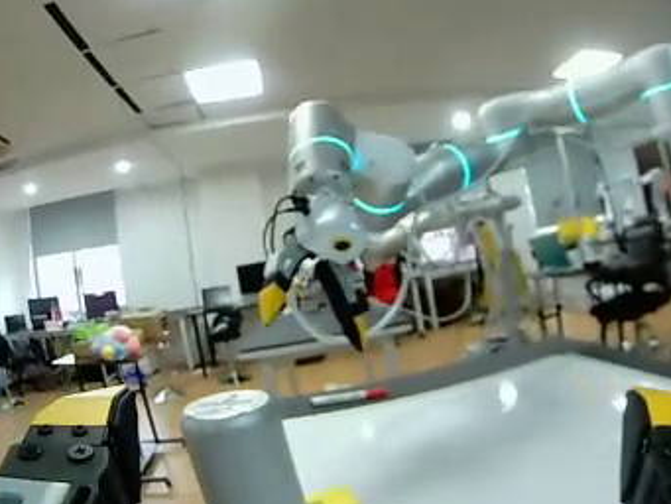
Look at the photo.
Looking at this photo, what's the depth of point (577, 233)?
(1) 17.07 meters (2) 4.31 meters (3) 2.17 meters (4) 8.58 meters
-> (2) 4.31 meters
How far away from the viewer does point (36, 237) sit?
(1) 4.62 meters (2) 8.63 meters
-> (1) 4.62 meters
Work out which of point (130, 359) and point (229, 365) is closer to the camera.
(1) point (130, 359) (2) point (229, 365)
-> (1) point (130, 359)
